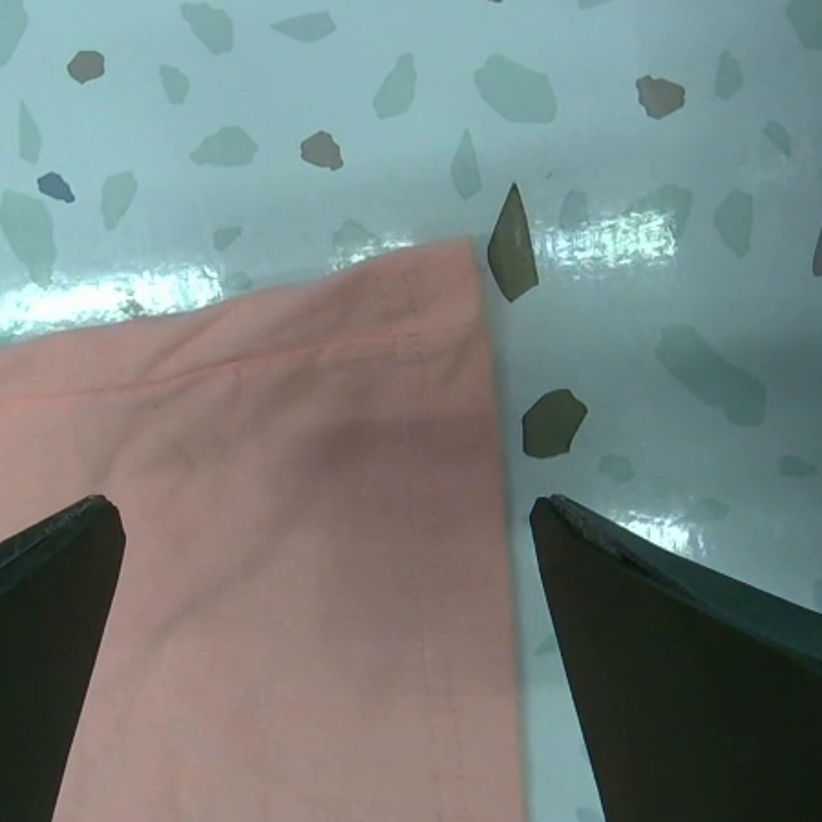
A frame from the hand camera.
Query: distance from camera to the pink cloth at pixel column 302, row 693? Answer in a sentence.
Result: The depth is 212 mm.
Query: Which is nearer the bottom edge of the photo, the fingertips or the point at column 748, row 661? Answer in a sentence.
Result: The point at column 748, row 661 is closer to the bottom edge than the fingertips.
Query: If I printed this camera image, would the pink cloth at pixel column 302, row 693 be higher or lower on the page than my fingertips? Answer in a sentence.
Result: The pink cloth at pixel column 302, row 693 is lower in the camera image.
